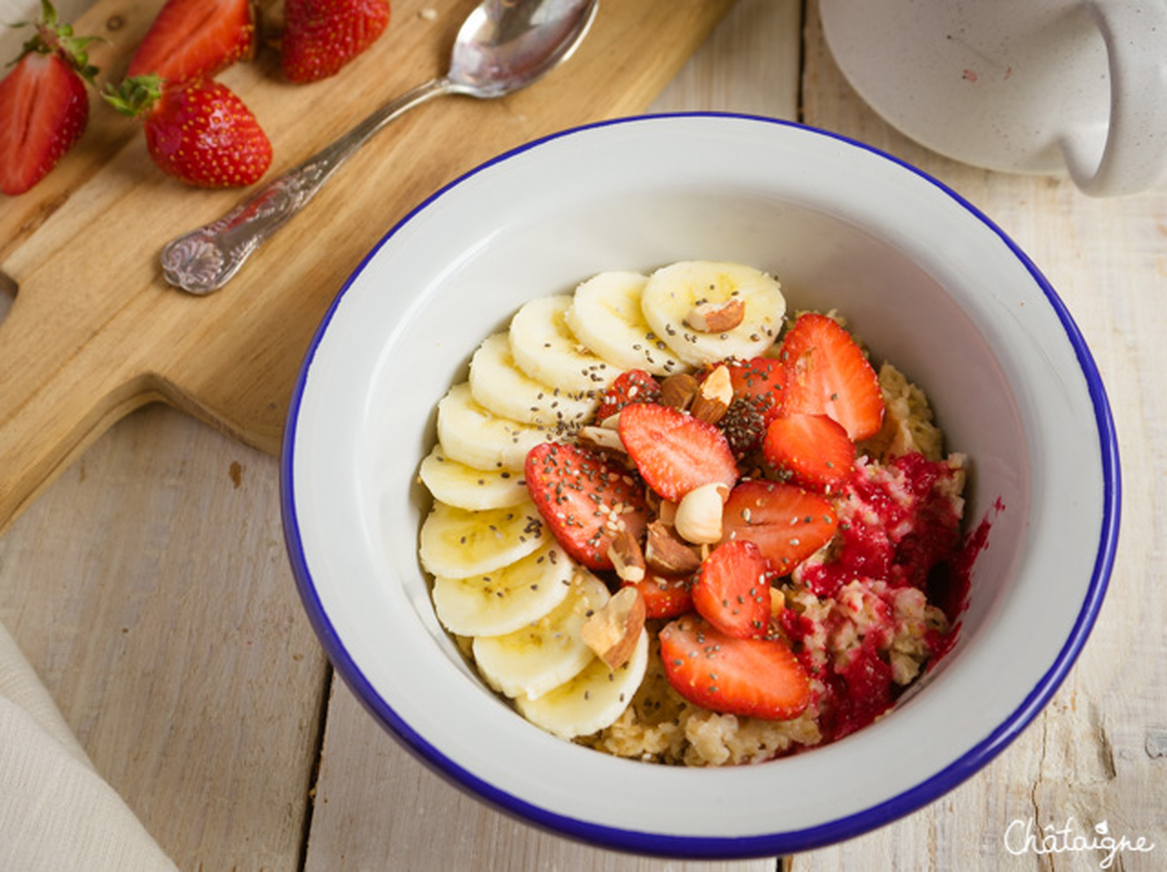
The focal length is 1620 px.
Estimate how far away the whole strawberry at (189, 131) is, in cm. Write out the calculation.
Edge pixels: (152, 74), (239, 188)
Physical span ≈ 3.8 cm
Apparent span = √((239 − 152)² + (188 − 74)²) = 143 px
Depth = focal length × physical span ÷ apparent span = 1620 × 3.8 ÷ 143 = 43.0 cm
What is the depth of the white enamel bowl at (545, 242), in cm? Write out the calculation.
Edge pixels: (281, 482), (1123, 482)
Physical span ≈ 18.4 cm
Apparent span = 1123 − 281 = 842 px
Depth = focal length × physical span ÷ apparent span = 1620 × 18.4 ÷ 842 = 35.4 cm
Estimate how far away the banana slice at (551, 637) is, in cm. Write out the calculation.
Edge pixels: (485, 680), (610, 595)
Physical span ≈ 3.3 cm
Apparent span = √((610 − 485)² + (680 − 595)²) = 151 px
Depth = focal length × physical span ÷ apparent span = 1620 × 3.3 ÷ 151 = 35.4 cm
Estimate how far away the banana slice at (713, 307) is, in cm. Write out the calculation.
Edge pixels: (641, 309), (786, 309)
Physical span ≈ 3.5 cm
Apparent span = 786 − 641 = 145 px
Depth = focal length × physical span ÷ apparent span = 1620 × 3.5 ÷ 145 = 39.1 cm
